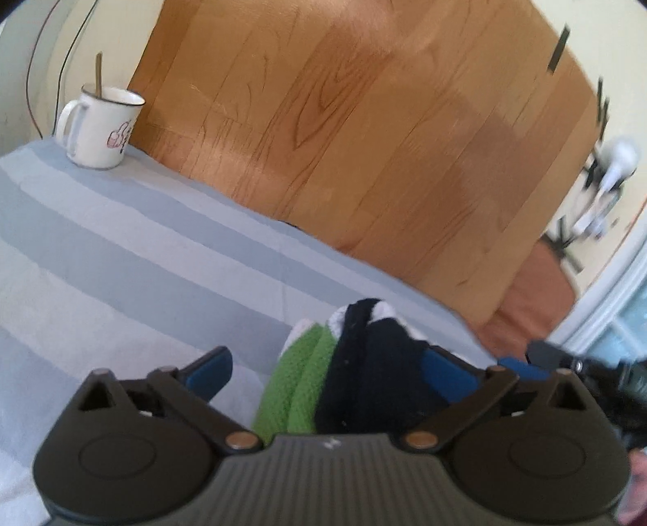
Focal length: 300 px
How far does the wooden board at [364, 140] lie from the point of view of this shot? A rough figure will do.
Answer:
0.39 meters
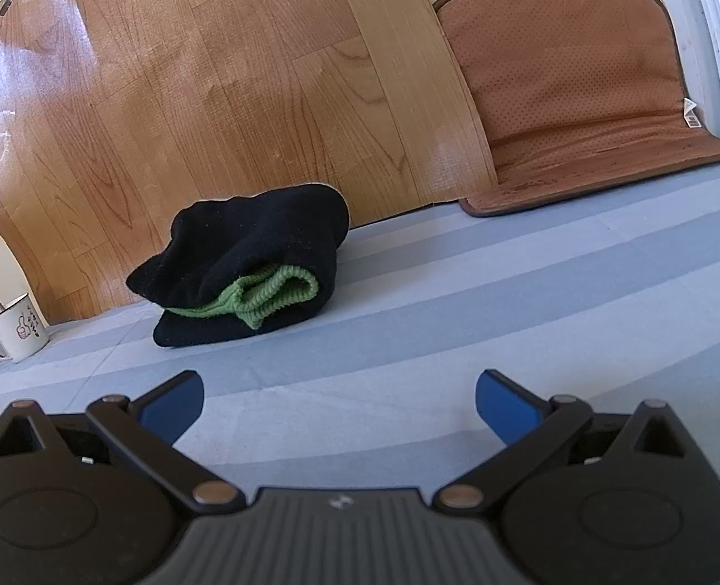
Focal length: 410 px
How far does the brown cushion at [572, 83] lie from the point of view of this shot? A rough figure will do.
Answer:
0.38 meters
